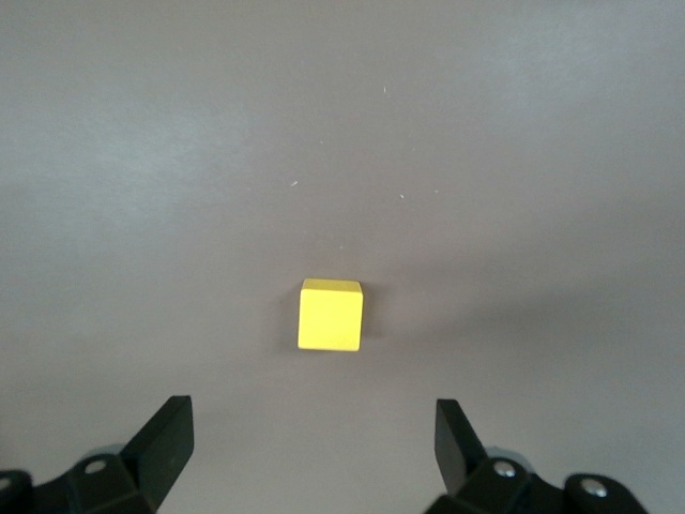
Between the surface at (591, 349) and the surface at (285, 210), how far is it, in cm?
31.7 centimetres
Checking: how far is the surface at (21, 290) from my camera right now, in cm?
36.7 centimetres
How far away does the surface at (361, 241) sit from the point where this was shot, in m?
0.371 metres
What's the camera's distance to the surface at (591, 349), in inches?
15.5 inches
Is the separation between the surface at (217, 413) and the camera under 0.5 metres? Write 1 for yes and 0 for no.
1
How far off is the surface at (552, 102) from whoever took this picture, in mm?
360 millimetres
